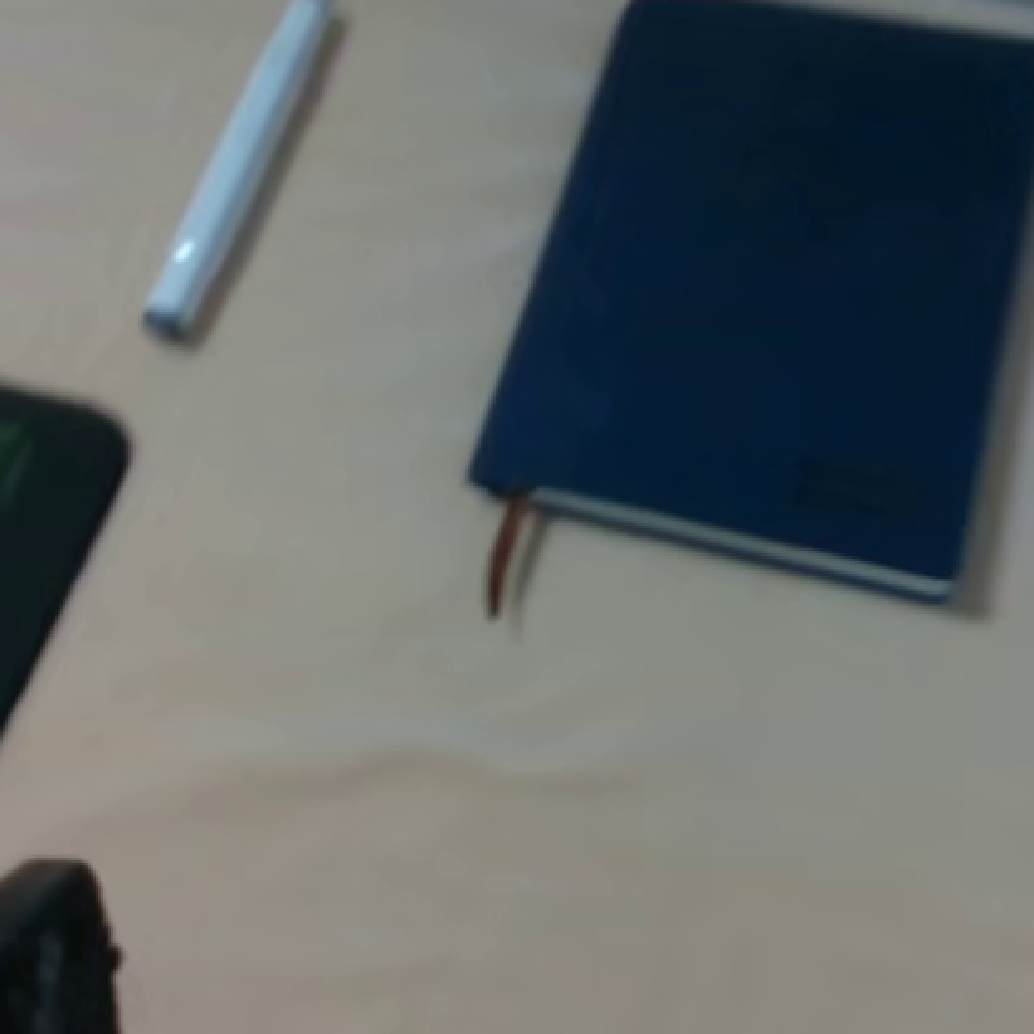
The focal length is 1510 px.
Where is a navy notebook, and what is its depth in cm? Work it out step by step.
Location: (758, 350)
Opposite edges: (552, 236), (1004, 325)
Apparent size = sqrt((1004 - 552)^2 + (325 - 236)^2) = 461 px
Physical size ≈ 15.1 cm
Depth = focal length * physical size / apparent size = 1510 * 15.1 / 461 = 49.5 cm
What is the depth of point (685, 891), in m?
0.443
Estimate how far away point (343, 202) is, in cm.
53.5
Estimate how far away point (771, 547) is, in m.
0.468
